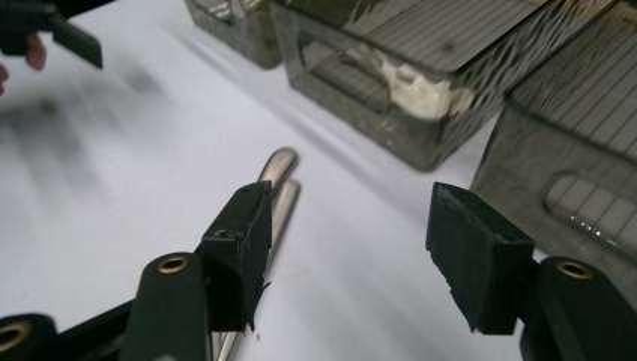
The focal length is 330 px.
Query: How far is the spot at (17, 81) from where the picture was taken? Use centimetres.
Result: 35.4 cm
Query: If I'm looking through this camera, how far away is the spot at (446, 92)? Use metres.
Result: 0.160 m
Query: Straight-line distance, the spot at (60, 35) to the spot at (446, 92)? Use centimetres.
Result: 28.3 cm
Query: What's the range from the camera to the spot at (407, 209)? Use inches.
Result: 7.7 in
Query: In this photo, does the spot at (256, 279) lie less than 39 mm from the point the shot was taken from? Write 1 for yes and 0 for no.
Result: 0
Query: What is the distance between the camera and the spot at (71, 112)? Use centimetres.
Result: 30.7 cm
